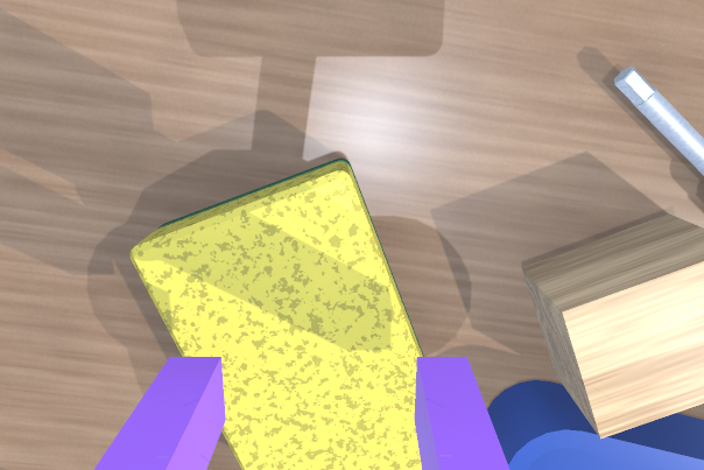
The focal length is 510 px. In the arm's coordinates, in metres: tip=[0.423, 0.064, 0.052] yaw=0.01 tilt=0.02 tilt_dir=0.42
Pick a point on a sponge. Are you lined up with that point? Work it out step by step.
Sponge: pixel (295, 330)
Spot straight below the gripper: (323, 353)
Gap right in the image ~ -0.008 m
Gap up in the image ~ 0.008 m
Image right, in the arm's axes = (cos(yaw), sin(yaw)) = (cos(0.01), sin(0.01)) = (1.000, 0.010)
Image up, in the arm's axes = (-sin(yaw), cos(yaw)) = (-0.010, 1.000)
Move = gap right * image right + gap up * image up = -0.008 * (1.000, 0.010) + 0.008 * (-0.010, 1.000) = (-0.008, 0.008) m
New position = tip + move = (0.423, 0.064) + (-0.008, 0.008) = (0.415, 0.072) m
Distance to move = sqrt((-0.008)**2 + 0.008**2) = 0.011 m
Lined up (within 0.02 m)? 0.011 < 0.02, so yes
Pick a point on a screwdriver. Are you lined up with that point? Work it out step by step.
Screwdriver: pixel (694, 147)
Spot straight below the gripper: (323, 353)
Gap right in the image ~ 0.116 m
Gap up in the image ~ 0.062 m
Image right, in the arm's axes = (cos(yaw), sin(yaw)) = (cos(0.01), sin(0.01)) = (1.000, 0.010)
Image up, in the arm's axes = (-sin(yaw), cos(yaw)) = (-0.010, 1.000)
Move = gap right * image right + gap up * image up = 0.116 * (1.000, 0.010) + 0.062 * (-0.010, 1.000) = (0.115, 0.063) m
New position = tip + move = (0.423, 0.064) + (0.115, 0.063) = (0.538, 0.127) m
Distance to move = sqrt(0.115**2 + 0.063**2) = 0.131 m
Lined up (within 0.02 m)? 0.131 >= 0.02, so no
